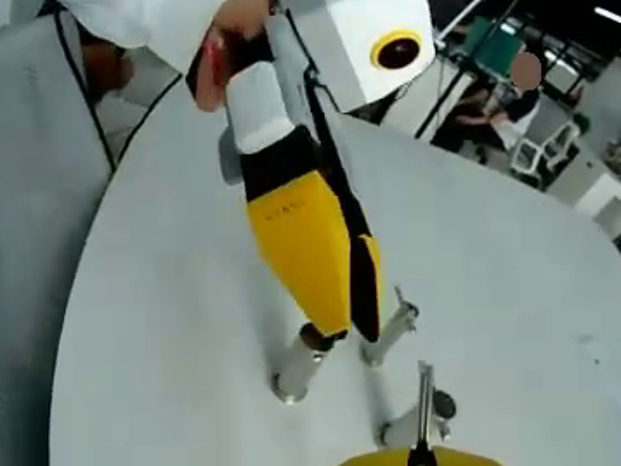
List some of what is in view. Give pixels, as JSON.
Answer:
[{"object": "cotter pin", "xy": [420, 411]}]

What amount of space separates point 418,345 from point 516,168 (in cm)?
244.5

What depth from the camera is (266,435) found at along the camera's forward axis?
0.195 meters

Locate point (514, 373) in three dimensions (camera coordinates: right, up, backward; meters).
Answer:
(0.194, -0.135, -0.296)

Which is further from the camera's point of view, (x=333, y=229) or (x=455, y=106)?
(x=455, y=106)

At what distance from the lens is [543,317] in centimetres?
38.5

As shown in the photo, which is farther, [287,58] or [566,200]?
[566,200]

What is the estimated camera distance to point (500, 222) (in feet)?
1.764

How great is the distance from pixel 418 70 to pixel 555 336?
37.5 centimetres

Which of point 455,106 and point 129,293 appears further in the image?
point 455,106

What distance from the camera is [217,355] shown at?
0.743ft

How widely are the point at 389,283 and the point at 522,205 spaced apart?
1.585ft

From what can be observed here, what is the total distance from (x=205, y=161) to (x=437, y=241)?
282mm

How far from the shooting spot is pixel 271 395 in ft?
0.713

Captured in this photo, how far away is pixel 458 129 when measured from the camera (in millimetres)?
2242

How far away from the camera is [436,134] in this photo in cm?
233.0

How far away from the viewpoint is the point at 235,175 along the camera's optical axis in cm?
15.1

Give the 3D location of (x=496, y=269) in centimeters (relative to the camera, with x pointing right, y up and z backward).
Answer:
(23.8, -4.3, -42.6)
